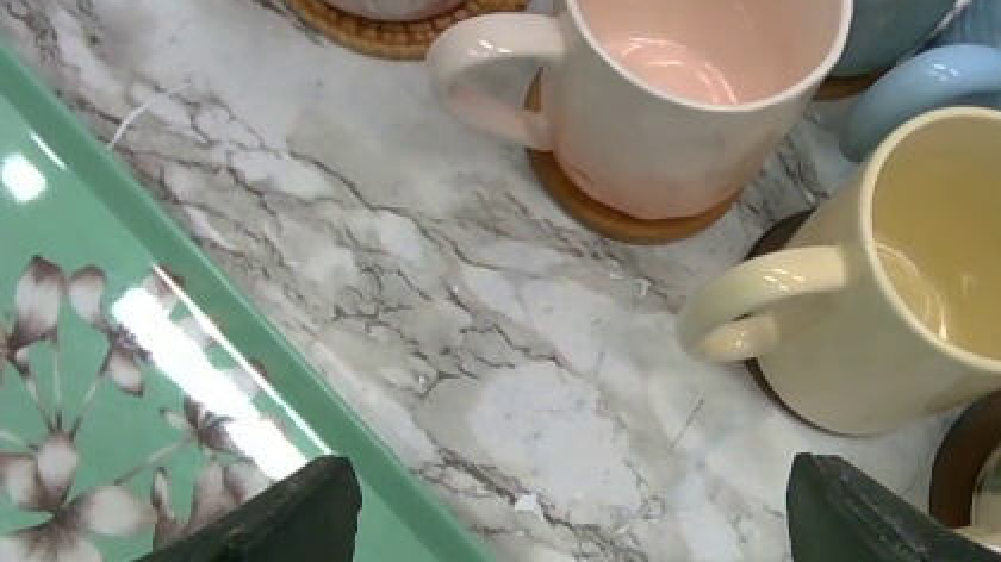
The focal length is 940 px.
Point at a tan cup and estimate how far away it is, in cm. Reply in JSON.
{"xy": [952, 275], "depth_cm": 33.3}
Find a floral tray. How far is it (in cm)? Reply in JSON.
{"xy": [67, 398], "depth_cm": 29.6}
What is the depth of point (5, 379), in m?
0.294
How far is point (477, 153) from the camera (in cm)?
35.0
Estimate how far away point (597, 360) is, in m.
0.338
